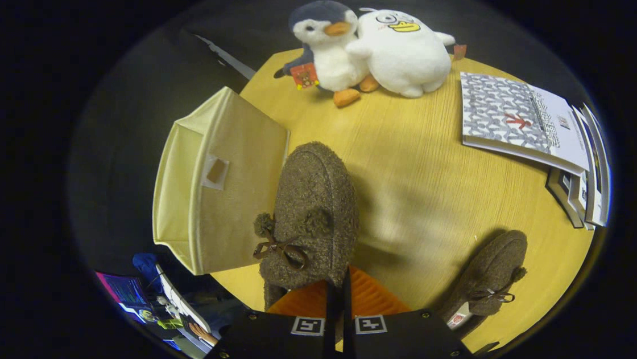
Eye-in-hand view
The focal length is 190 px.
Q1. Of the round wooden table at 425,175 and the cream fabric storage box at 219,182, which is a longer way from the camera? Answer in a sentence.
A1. Of the round wooden table at 425,175 and the cream fabric storage box at 219,182, the one farther from the camera is the round wooden table.

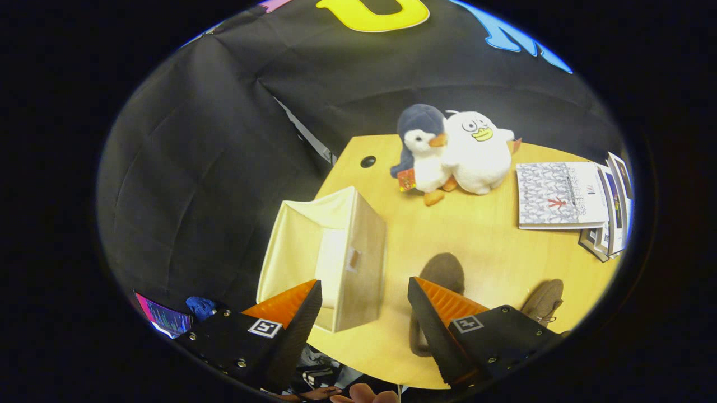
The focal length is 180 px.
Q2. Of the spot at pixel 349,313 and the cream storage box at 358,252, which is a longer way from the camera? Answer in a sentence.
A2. Of the spot at pixel 349,313 and the cream storage box at 358,252, the one farther from the camera is the cream storage box at 358,252.

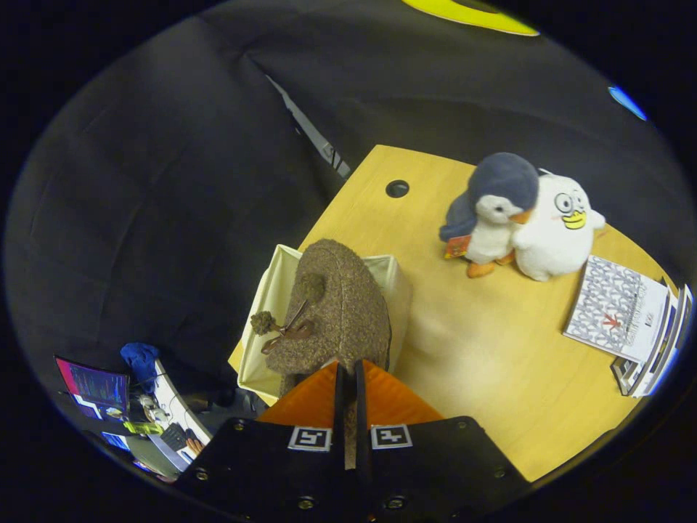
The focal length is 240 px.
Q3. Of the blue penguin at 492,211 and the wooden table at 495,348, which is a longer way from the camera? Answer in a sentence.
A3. Of the blue penguin at 492,211 and the wooden table at 495,348, the one farther from the camera is the wooden table.

